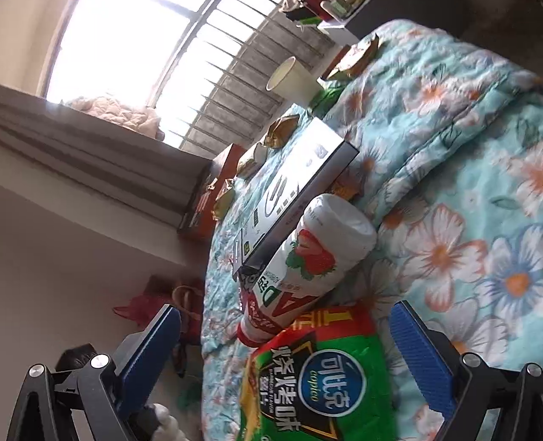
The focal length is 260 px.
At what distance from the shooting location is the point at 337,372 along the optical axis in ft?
0.551

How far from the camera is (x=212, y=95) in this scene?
211.2 cm

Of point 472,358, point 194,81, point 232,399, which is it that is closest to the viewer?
point 472,358

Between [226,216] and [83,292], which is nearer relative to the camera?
[226,216]

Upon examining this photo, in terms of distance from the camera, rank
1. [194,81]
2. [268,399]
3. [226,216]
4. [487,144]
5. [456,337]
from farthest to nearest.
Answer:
[194,81]
[226,216]
[268,399]
[487,144]
[456,337]

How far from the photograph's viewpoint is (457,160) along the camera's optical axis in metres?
0.167

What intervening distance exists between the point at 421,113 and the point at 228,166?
98.0 cm

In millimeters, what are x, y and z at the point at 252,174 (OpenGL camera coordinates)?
(-38, 94, -528)

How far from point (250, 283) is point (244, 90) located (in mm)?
2199

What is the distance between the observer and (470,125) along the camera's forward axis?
0.515 ft

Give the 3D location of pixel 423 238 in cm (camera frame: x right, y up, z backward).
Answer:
(11.7, -1.3, -17.7)

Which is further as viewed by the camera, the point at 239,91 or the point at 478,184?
the point at 239,91

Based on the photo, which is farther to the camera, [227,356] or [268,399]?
[227,356]

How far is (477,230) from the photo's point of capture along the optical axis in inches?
5.45

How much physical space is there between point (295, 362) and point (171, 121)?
8.117 ft

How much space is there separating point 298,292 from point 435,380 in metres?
0.157

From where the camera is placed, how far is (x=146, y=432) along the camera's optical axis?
0.196 m

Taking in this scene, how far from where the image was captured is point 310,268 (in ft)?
0.660

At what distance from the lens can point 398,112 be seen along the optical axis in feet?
0.757

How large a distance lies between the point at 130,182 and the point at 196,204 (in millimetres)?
462

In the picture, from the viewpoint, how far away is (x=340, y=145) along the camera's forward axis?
0.239 meters

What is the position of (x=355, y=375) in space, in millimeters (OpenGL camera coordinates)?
(60, -112, -158)

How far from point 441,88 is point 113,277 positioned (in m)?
1.637
